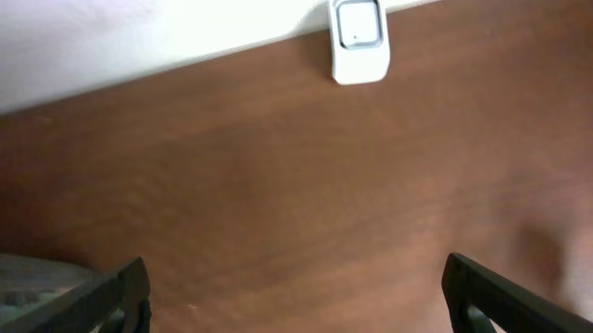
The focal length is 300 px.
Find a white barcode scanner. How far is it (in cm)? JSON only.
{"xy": [357, 15], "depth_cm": 49.5}
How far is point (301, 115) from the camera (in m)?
0.535
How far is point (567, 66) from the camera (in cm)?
54.3
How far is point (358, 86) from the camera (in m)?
0.548
